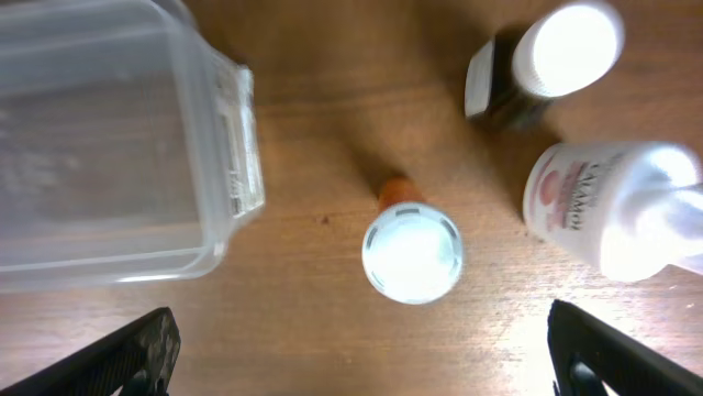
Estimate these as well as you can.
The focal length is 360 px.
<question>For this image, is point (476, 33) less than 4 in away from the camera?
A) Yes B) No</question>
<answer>B</answer>
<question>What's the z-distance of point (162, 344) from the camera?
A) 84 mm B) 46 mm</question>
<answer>A</answer>
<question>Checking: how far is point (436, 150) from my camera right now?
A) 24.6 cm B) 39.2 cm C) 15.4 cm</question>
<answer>A</answer>
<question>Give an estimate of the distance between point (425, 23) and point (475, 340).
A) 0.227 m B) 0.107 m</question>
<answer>A</answer>
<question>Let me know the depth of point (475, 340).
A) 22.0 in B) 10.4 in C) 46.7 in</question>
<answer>B</answer>
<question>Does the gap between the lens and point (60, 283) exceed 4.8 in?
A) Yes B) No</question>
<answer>A</answer>
